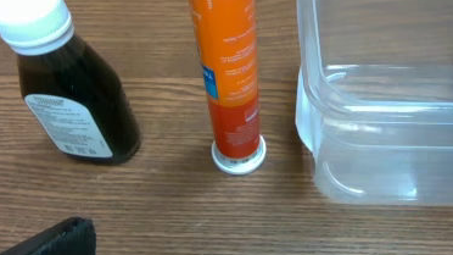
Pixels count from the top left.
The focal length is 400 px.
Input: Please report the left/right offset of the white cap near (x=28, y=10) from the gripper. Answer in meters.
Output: Left: 0.109 meters.
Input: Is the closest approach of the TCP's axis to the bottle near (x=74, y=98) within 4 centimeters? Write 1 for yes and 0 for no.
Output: 0
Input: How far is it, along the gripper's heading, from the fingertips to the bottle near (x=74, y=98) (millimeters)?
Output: 109 millimeters.
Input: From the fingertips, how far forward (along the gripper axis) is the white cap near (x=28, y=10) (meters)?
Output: 0.098 meters.
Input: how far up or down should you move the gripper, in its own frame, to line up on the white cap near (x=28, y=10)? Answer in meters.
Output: Up: 0.033 meters.
